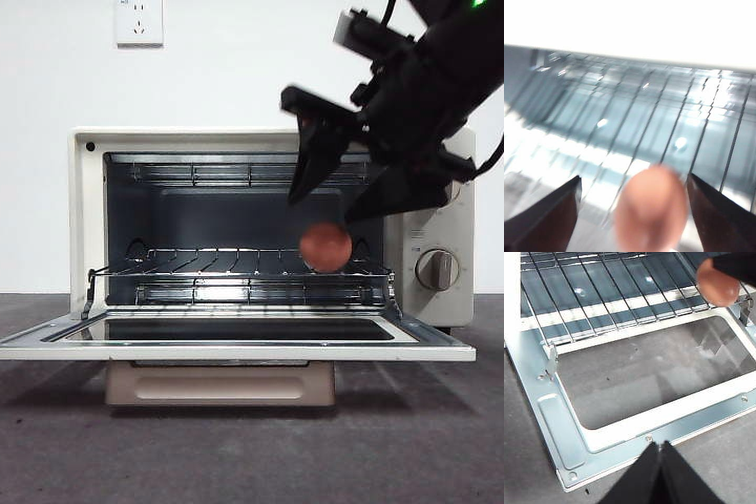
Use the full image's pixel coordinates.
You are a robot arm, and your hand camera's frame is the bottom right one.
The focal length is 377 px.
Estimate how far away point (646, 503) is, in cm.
8.9
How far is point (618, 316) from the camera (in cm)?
43.6
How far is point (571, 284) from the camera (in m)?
0.47
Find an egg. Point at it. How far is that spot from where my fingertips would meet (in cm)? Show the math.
Where the fingertips would meet: pixel (663, 451), depth ≈ 12.3 cm
Egg: pixel (718, 285), depth ≈ 40.9 cm
Ahead = object depth - fingertip depth = 40.9 - 12.3 = 28.6 cm
Right of the fingertips ≈ 6.2 cm
Down from the fingertips ≈ -11.1 cm
Total distance = √(ahead² + right² + down²) = √(28.6² + 6.2² + (-11.1)²) = 31.3 cm
